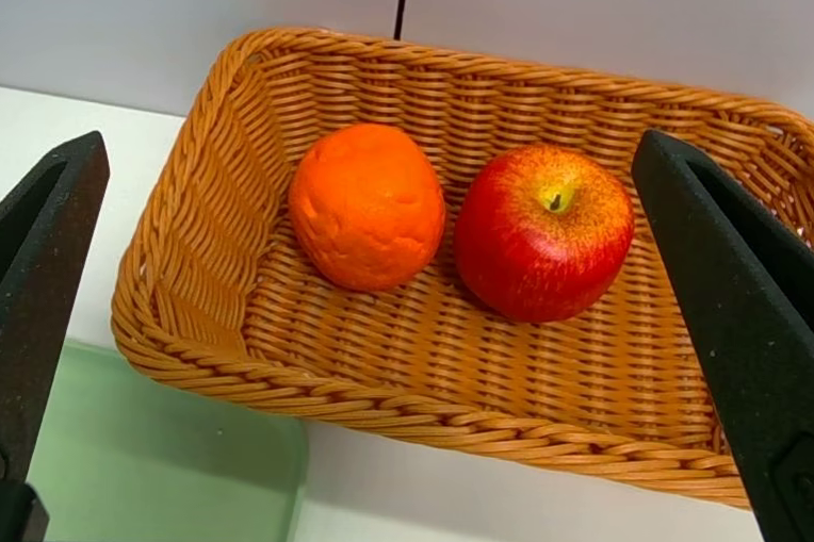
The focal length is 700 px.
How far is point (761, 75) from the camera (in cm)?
32.8
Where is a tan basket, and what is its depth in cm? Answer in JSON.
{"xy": [574, 395], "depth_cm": 31.7}
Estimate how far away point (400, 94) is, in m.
0.36
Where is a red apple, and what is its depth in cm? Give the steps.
Pixel: (546, 217)
Edges: (495, 309), (587, 158)
Apparent size = sqrt((587 - 495)^2 + (309 - 158)^2) = 177 px
Real size: about 8.1 cm
Depth = focal length * real size / apparent size = 700 * 8.1 / 177 = 32.0 cm
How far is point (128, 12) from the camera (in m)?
0.38
